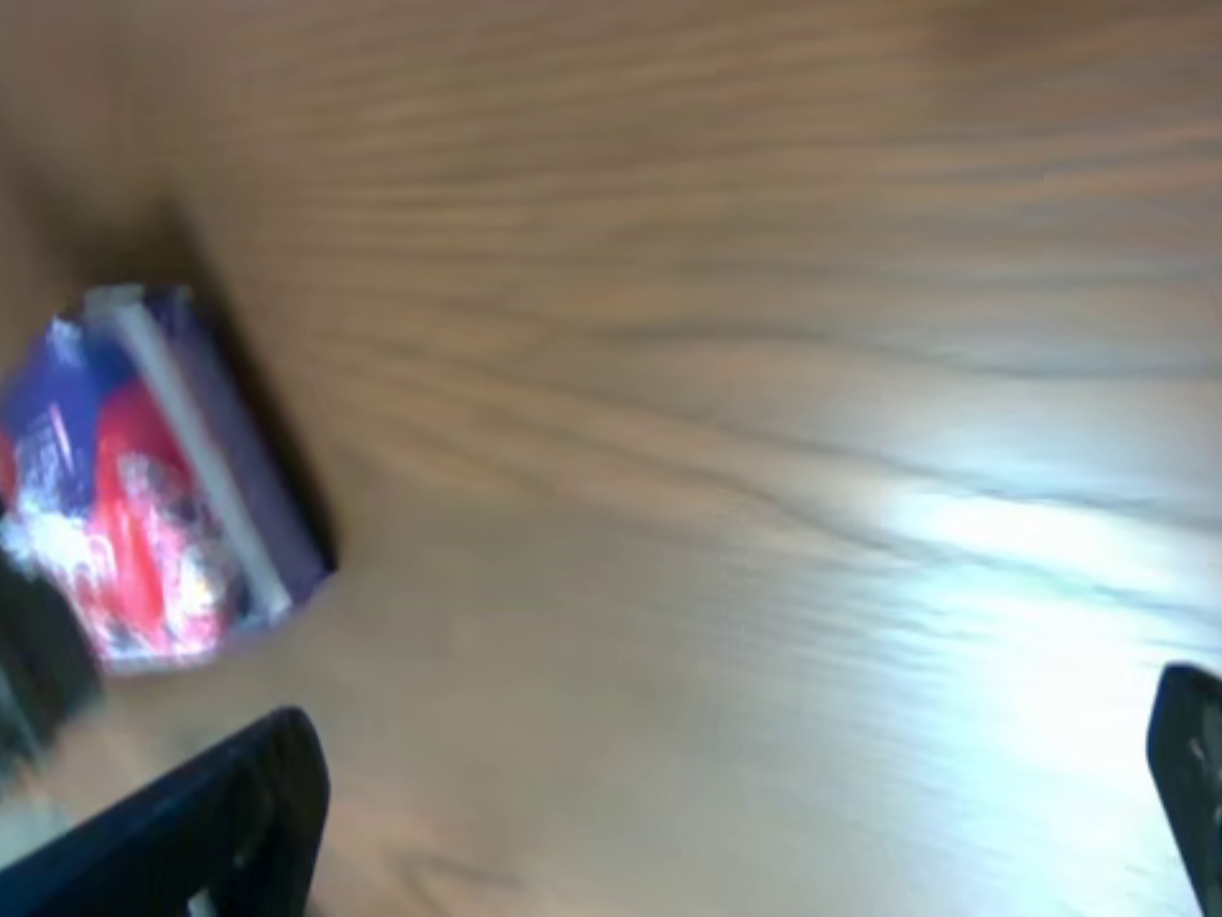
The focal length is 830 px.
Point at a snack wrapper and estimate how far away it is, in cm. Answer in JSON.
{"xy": [154, 520], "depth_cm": 26.9}
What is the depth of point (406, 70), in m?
0.206
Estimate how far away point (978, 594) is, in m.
0.176
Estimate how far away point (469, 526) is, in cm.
26.4
